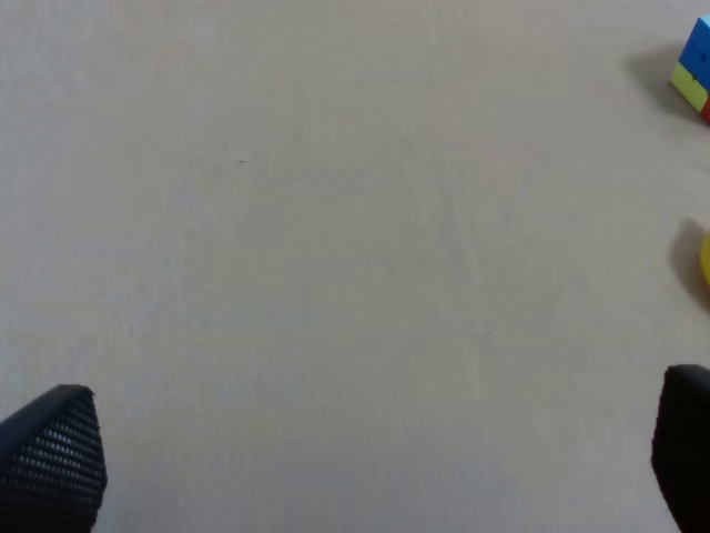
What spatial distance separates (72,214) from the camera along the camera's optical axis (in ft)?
1.439

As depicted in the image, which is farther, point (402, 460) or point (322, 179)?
point (322, 179)

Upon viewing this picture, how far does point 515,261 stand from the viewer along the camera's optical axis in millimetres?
419

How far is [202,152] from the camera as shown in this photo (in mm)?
466

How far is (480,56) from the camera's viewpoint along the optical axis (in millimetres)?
516

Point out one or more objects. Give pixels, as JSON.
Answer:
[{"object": "banana", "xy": [707, 259]}, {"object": "cube", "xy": [698, 67]}]

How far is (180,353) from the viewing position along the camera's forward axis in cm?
38.7

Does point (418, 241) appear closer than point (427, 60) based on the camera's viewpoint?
Yes

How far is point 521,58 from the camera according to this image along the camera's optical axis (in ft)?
1.685

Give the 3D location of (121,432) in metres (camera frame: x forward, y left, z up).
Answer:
(0.363, 0.126, -0.088)

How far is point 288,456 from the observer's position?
14.01 inches

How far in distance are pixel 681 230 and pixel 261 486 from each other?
0.981 ft

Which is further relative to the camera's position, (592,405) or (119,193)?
(119,193)

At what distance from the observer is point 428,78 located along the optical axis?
50.4 cm

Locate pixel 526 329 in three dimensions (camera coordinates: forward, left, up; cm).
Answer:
(39.4, -9.8, -3.6)

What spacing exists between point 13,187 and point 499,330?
0.327 meters

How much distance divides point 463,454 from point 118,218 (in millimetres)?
259

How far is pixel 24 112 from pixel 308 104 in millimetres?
202
